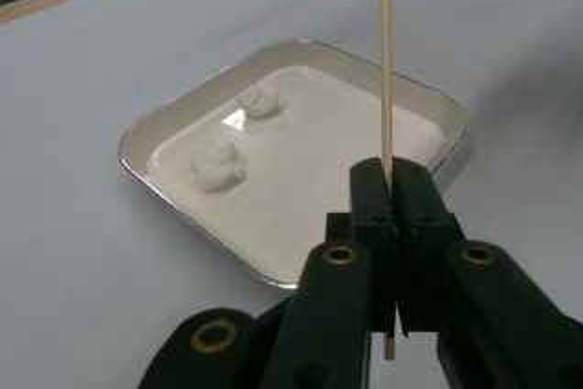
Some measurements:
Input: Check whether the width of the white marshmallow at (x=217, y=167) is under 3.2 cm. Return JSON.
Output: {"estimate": true}
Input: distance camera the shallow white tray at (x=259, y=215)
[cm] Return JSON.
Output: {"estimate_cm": 19.7}
